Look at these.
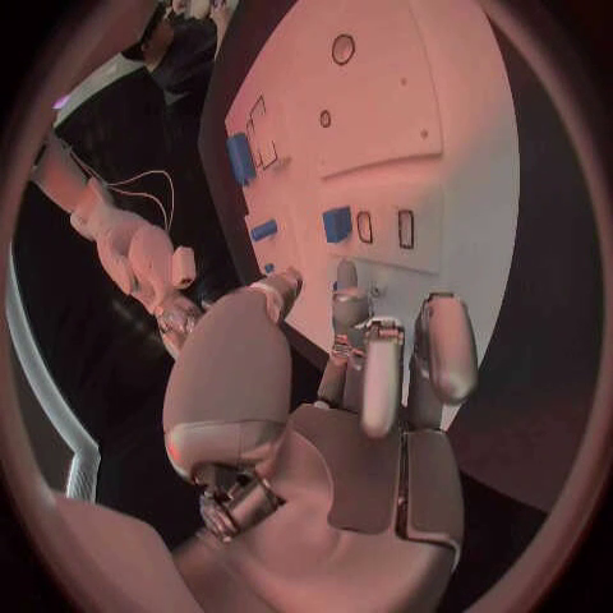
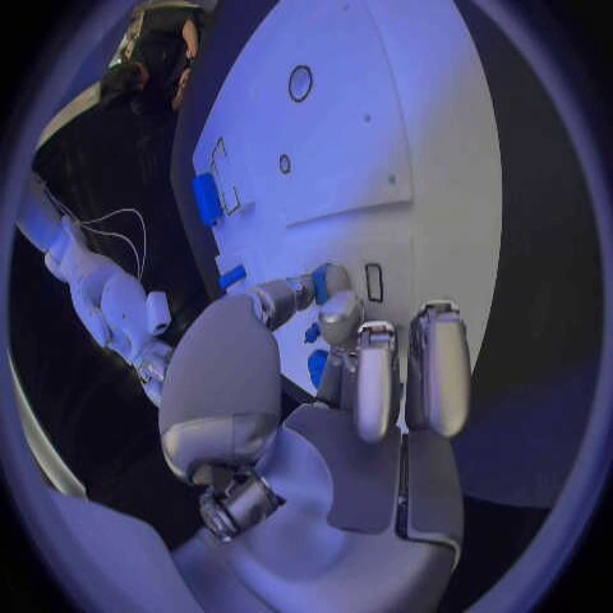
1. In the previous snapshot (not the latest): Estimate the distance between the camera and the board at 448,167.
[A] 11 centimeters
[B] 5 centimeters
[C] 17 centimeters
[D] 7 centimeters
D
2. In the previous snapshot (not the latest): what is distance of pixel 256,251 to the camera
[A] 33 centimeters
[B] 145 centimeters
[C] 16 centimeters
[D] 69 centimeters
A
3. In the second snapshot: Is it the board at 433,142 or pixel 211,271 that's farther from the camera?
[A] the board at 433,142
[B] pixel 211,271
B
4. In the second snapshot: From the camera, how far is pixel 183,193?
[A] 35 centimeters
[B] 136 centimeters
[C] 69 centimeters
A
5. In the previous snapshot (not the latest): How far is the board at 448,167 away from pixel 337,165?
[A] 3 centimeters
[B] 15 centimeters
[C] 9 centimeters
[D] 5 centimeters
C
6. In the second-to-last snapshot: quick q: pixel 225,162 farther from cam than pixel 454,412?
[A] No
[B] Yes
B
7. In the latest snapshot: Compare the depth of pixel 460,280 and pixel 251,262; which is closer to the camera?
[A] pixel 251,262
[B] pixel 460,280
B
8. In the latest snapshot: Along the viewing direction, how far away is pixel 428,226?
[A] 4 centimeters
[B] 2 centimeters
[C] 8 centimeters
C
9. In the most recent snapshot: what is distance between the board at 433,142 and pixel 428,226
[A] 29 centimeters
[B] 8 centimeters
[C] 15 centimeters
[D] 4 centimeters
D
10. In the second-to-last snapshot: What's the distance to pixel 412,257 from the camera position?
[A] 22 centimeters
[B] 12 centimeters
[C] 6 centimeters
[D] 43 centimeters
B
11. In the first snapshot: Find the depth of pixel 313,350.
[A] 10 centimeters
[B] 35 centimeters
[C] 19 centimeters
B
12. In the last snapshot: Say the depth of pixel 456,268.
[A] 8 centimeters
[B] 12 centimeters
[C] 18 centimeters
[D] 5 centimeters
A
